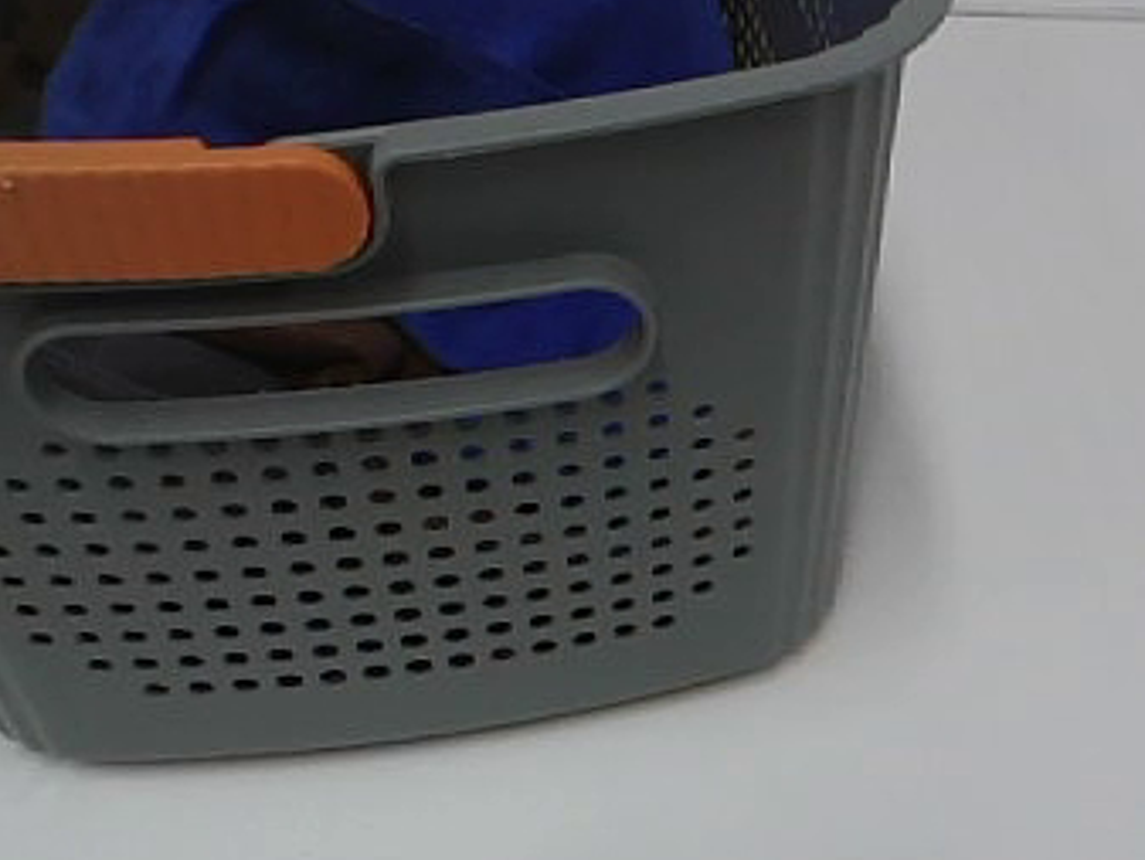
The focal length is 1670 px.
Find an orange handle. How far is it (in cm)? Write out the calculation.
Position in the image: (45, 209)
Endpoints: (46, 282), (47, 142)
Size in the image = √((47 - 46)² + (282 - 142)²) = 140 px
True size ≈ 2.4 cm
Depth = focal length · true size / size in the image = 1670 · 2.4 / 140 = 28.6 cm
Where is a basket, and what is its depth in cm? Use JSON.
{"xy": [402, 555], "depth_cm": 38.6}
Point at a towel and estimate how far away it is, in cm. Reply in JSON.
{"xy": [365, 15], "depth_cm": 45.6}
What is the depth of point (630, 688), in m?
0.446
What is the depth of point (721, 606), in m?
0.432
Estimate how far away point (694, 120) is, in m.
0.316
